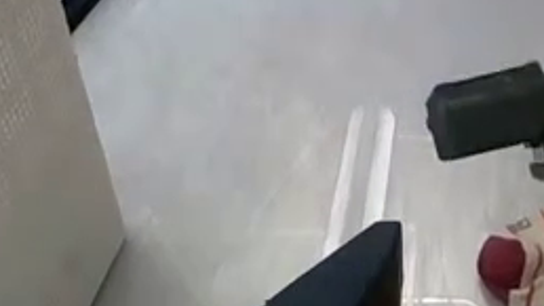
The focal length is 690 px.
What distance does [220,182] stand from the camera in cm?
44.3

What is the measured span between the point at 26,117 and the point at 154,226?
132 mm

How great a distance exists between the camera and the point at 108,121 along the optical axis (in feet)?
1.721

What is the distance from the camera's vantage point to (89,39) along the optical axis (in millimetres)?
623

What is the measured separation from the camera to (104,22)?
2.102 feet

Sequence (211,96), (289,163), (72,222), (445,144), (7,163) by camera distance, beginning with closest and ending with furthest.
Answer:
(445,144)
(7,163)
(72,222)
(289,163)
(211,96)

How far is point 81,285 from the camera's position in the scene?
0.379m

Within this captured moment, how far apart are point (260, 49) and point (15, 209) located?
0.894 feet

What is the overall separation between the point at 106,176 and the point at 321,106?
0.502 feet

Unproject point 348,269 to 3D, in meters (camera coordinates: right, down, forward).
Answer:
(0.010, 0.014, 0.085)

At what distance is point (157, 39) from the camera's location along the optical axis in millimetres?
597

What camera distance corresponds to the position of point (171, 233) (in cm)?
41.9

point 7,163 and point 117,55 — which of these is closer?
point 7,163

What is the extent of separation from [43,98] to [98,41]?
0.308 meters

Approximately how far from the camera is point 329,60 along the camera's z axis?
1.683ft

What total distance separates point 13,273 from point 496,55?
1.068 feet

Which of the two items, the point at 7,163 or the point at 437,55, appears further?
the point at 437,55

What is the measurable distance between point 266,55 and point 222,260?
0.200 meters

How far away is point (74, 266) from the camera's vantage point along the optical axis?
0.369m

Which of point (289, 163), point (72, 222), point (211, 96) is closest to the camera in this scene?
point (72, 222)

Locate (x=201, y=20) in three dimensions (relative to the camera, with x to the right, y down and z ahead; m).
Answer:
(-0.057, -0.113, 0.605)

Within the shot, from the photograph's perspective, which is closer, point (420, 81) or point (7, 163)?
point (7, 163)

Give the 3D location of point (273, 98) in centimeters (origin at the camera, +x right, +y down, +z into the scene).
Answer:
(0.3, -3.9, 49.6)
